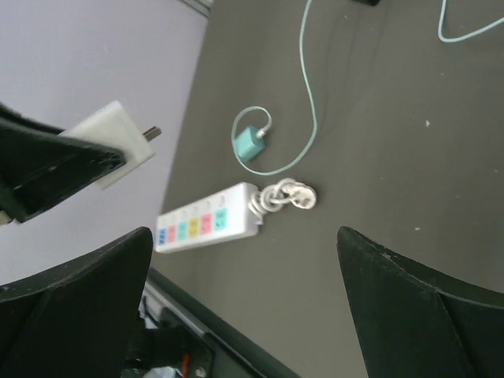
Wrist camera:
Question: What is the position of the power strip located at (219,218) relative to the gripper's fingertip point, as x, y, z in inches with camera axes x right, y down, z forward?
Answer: -1.9, 0.9, 13.9

